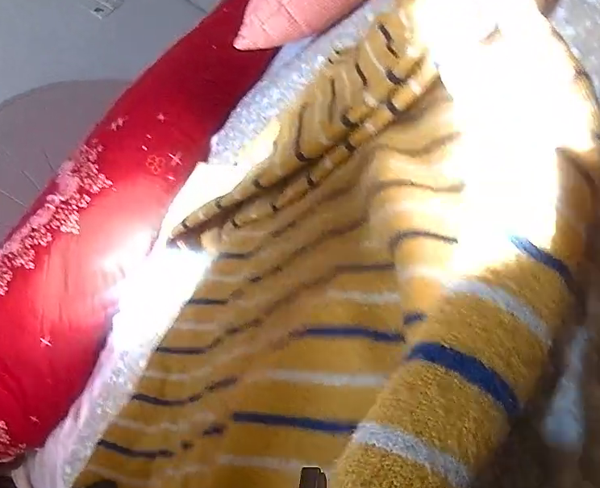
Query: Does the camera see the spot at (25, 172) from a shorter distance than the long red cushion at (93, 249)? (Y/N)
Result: N
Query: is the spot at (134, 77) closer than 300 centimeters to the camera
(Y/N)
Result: Y
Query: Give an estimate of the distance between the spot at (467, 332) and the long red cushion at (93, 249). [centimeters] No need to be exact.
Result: ~70 centimeters
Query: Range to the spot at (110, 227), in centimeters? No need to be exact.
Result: It's roughly 73 centimeters from the lens.
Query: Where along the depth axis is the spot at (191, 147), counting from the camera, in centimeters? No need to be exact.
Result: The camera is 84 centimeters from the spot at (191, 147).
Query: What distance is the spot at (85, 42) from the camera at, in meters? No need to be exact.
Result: Approximately 2.04 meters.
